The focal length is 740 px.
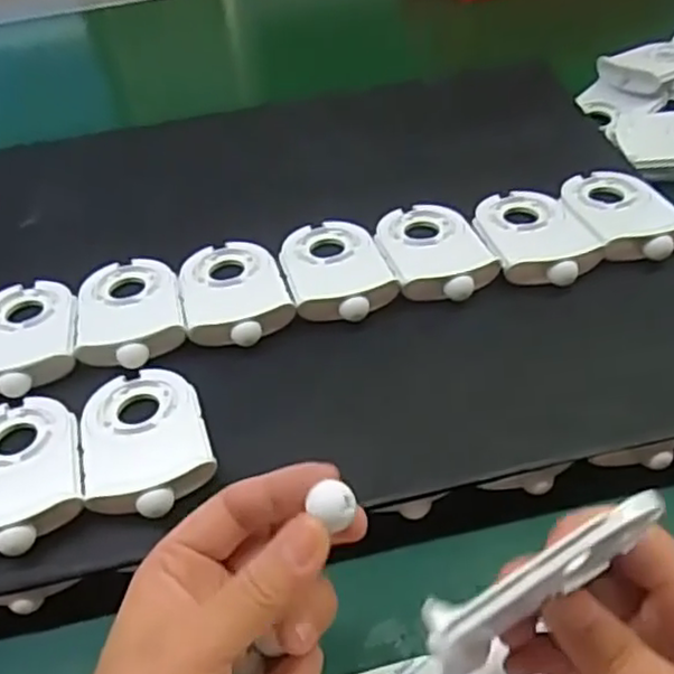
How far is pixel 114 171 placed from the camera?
0.524m

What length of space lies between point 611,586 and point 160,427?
21.1 centimetres

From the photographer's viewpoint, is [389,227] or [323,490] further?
[389,227]

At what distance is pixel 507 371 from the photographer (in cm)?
38.9

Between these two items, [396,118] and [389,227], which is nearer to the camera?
[389,227]

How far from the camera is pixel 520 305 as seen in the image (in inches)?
16.47

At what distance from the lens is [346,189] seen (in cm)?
51.9

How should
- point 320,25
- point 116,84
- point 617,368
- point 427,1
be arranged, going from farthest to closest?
point 116,84 > point 320,25 > point 427,1 > point 617,368

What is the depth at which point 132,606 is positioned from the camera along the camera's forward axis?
0.250 m

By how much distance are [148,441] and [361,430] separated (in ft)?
0.336

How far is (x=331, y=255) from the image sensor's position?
44.4 cm

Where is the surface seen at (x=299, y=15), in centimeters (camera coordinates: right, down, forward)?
(-6.6, -56.9, 131.4)

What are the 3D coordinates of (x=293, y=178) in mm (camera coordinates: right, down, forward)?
(-31, -113, 529)

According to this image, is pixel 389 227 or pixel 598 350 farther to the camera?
pixel 389 227

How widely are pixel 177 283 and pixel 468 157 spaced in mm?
237

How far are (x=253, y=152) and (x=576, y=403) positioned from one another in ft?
0.982

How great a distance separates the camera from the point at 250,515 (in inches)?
10.33

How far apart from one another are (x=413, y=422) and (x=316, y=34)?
1.123m

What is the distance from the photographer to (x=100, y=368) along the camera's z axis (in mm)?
390

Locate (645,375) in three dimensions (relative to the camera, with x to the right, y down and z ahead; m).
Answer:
(0.156, 0.020, 0.377)

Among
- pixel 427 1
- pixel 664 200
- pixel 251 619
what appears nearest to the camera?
pixel 251 619

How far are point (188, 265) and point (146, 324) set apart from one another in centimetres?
5.4

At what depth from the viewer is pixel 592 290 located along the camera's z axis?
42.4 cm
